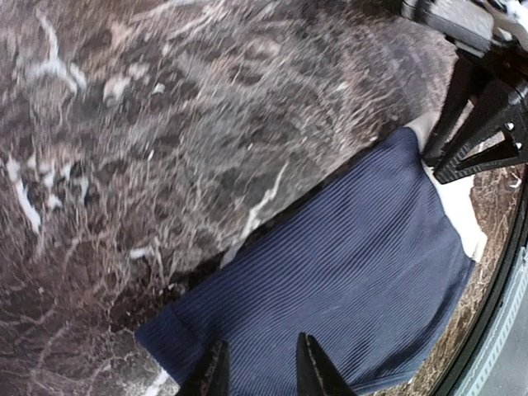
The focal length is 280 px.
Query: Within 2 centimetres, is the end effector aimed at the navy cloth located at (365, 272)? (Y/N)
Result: N
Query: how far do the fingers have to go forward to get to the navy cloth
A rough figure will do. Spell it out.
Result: six centimetres
